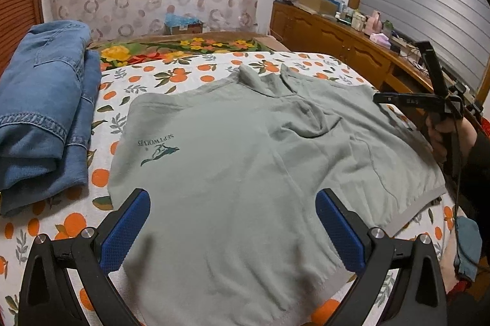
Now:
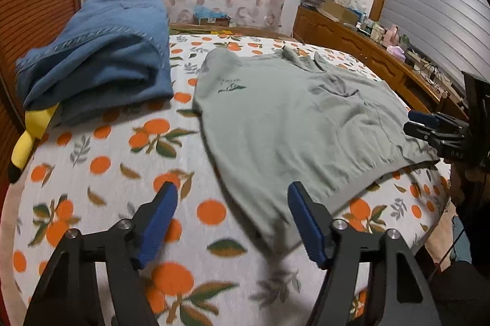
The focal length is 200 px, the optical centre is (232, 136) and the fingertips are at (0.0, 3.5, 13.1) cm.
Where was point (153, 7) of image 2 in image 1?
[59, 58]
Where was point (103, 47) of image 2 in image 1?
out of view
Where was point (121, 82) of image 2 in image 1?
[27, 180]
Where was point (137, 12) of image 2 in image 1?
[38, 74]
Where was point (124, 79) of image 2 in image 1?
[28, 178]
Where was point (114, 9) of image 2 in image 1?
[25, 70]
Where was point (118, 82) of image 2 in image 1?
[25, 181]
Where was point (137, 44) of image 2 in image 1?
[28, 134]
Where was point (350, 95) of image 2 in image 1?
[330, 130]
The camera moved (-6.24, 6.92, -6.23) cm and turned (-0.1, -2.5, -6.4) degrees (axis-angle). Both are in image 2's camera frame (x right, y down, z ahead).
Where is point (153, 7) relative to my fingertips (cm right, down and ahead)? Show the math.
Match in image 1: (59, 58)
Lens distortion: too large to triangulate
Depth ≈ 20.9 cm
Right of the camera ≈ -10.4 cm
Down from the camera ≈ -17.1 cm
From the fingertips = (right, down, depth) − fingertips = (-10.4, -17.1, 20.9) − (0.0, 3.5, 13.1) = (-10.4, -20.6, 7.8) cm
Between the fingers? no
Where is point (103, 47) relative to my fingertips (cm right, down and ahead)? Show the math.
Match in image 1: out of view, so can't triangulate
Depth ≈ 14.2 cm
Right of the camera ≈ -11.9 cm
Down from the camera ≈ -8.2 cm
From the fingertips = (right, down, depth) − fingertips = (-11.9, -8.2, 14.2) − (0.0, 3.5, 13.1) = (-11.9, -11.7, 1.1) cm
Between the fingers? no
